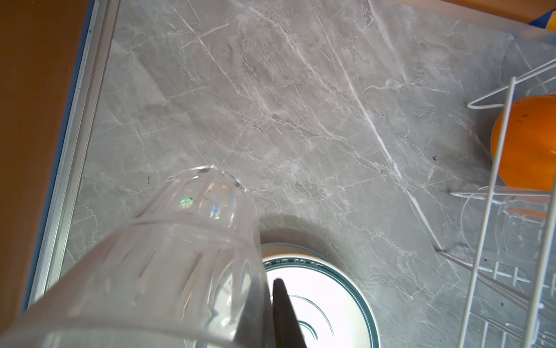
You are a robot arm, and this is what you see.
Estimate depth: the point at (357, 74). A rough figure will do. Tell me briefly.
About 274 mm.

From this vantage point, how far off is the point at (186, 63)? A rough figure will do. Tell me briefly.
The depth is 250 mm.

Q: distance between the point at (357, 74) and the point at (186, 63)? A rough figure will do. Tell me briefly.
The distance is about 220 mm.

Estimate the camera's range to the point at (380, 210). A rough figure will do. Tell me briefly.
Roughly 273 mm.

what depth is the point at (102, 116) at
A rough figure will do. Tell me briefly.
Close to 239 mm.

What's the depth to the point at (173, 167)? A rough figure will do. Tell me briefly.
Looks like 246 mm.

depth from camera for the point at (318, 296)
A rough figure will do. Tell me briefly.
About 232 mm.

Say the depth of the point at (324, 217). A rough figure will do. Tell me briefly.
About 264 mm.

